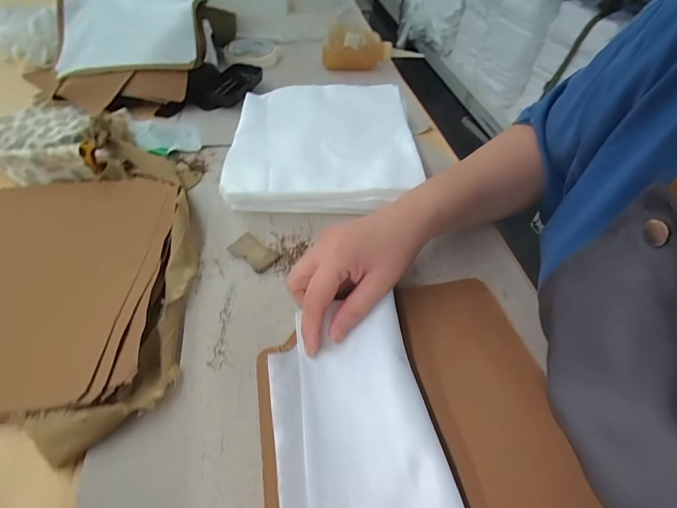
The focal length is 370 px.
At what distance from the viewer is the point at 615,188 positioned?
0.24 metres

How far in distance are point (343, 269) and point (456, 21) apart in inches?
103.22

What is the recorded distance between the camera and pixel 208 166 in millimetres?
453

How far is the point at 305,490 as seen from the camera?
230mm

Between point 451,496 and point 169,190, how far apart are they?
1.247 ft

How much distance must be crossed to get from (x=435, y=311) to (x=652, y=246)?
0.543 feet

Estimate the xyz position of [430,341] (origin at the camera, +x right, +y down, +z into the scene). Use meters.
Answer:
(0.081, 0.077, 0.322)

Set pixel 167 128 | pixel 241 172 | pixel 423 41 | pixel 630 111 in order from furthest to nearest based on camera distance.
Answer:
pixel 423 41, pixel 167 128, pixel 241 172, pixel 630 111

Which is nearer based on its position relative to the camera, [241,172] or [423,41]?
[241,172]

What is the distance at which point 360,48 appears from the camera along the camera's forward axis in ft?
2.05

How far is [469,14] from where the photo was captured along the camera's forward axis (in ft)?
7.34

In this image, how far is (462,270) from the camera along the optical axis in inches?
14.19

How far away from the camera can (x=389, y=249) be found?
0.29 metres

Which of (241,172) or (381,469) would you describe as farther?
(241,172)

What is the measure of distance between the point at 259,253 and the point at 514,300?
9.61 inches

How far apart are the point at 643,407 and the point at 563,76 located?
186.9 cm

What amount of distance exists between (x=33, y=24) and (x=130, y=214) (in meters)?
0.45

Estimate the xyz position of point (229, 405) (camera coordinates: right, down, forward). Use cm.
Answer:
(-8.0, 11.1, 26.8)

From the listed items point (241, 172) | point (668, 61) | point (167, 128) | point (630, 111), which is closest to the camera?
point (668, 61)

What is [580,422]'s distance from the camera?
0.22 metres

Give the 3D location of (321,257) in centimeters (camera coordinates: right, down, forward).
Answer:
(-1.3, 0.3, 29.1)

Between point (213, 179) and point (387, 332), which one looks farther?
point (213, 179)

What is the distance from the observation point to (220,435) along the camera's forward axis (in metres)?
0.25
